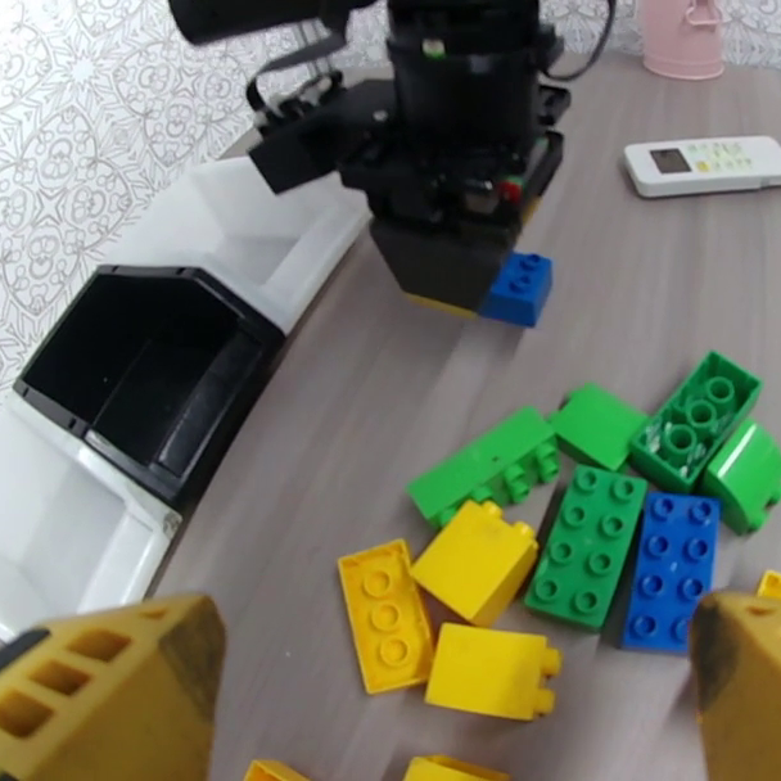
(1) After rotating the image 360 degrees, does the small yellow lego located at [475, 565] appear to the left of the blue brick located at [682, 524]?
Solution: yes
(2) Which way should a wrist camera swing, right or left, to re-center its view from the blue brick located at [682, 524] to the small yellow lego located at [475, 565]?
Solution: left
